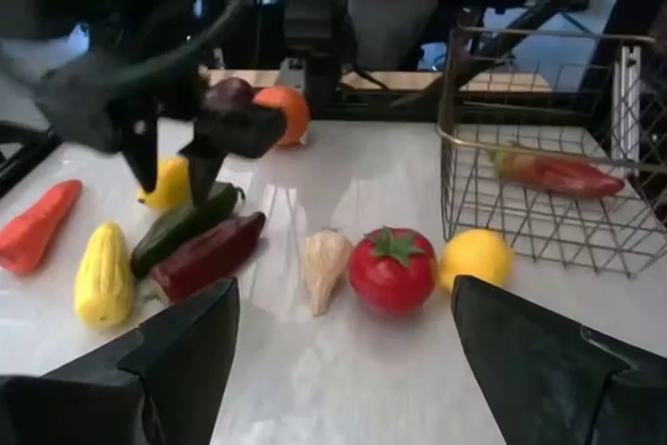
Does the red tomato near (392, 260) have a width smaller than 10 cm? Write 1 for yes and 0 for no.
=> 1
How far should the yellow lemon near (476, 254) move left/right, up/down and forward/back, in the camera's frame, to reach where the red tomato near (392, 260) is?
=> Left 7.1 cm; down 0.3 cm; back 2.2 cm.
